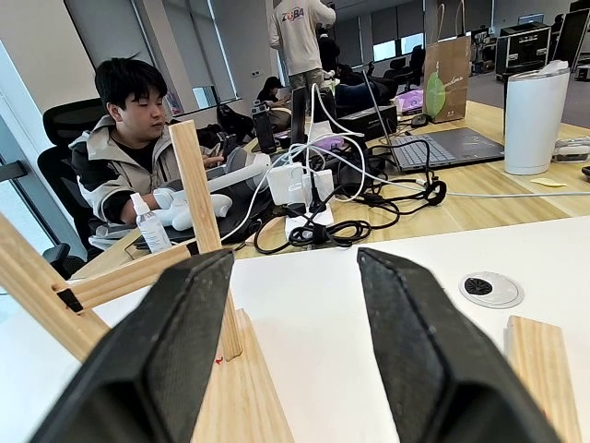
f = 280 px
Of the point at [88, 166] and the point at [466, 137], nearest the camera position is the point at [466, 137].
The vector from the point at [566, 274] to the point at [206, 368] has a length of 0.383 meters.
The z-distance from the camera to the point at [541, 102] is 0.455 meters.
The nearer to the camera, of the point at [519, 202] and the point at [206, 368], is the point at [206, 368].
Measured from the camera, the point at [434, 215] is 0.477 meters away.
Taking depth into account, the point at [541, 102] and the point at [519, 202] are 0.170 meters apart.
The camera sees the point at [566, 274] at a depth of 0.296 meters.
